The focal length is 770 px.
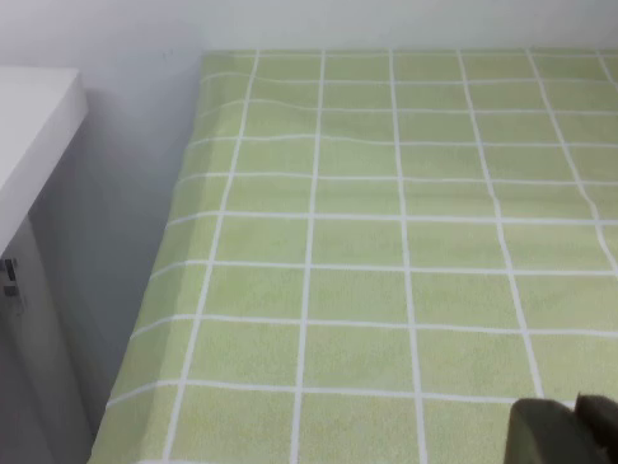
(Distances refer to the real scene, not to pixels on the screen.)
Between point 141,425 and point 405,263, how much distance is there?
0.504ft

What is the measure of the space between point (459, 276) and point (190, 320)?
0.433 ft

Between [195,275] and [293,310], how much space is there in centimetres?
5.5

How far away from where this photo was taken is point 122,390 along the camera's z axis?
0.329 m

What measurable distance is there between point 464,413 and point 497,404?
15 mm

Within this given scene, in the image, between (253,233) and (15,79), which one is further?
(15,79)

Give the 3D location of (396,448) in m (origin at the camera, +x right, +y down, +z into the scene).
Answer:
(0.033, 0.083, 0.298)

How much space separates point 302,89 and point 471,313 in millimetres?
242

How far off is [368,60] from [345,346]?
0.976 feet

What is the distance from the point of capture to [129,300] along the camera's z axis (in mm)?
761

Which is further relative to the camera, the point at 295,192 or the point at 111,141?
the point at 111,141

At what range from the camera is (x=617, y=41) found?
590mm

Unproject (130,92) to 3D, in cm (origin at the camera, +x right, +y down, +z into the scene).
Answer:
(-14.4, -11.3, 62.2)

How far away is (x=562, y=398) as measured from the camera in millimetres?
319

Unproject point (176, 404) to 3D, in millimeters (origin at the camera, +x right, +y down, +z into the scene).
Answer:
(-54, 71, 313)

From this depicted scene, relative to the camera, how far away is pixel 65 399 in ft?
2.368

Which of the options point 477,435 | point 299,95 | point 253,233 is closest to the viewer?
point 477,435

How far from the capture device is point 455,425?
1.007ft

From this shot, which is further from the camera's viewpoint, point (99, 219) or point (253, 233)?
point (99, 219)

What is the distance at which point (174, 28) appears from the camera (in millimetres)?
590

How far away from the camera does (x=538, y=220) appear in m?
0.417

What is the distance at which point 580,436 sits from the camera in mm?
100

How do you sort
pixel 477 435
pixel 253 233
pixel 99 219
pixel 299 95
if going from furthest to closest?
pixel 99 219, pixel 299 95, pixel 253 233, pixel 477 435
